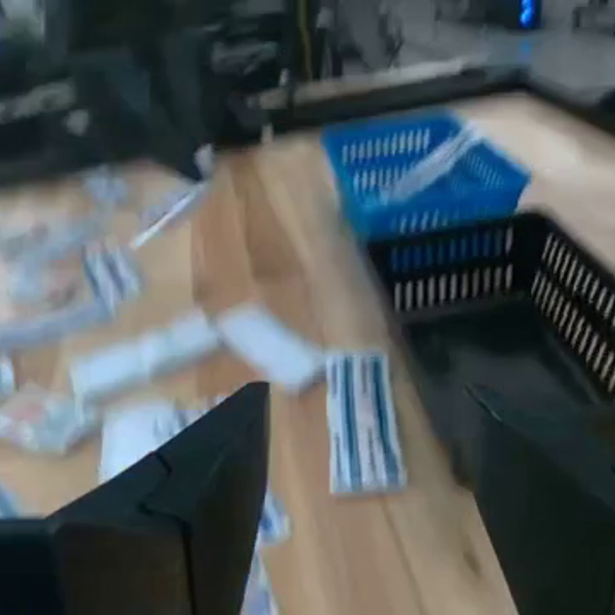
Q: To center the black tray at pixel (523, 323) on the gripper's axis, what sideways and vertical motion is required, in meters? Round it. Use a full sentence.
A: To line the gripper up with the black tray at pixel (523, 323) in its own frame, it should move 0.11 m right and 0.06 m down.
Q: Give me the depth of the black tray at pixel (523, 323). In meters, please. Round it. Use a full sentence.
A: From the lens, the black tray at pixel (523, 323) is about 0.32 m away.
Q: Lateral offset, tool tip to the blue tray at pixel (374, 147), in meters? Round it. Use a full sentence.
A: I need to move sideways to line up with the blue tray at pixel (374, 147), and the move is 0.04 m right.
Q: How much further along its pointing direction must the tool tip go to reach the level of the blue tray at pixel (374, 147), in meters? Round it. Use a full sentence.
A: The axial distance from the jaws to the blue tray at pixel (374, 147) is 0.38 m.
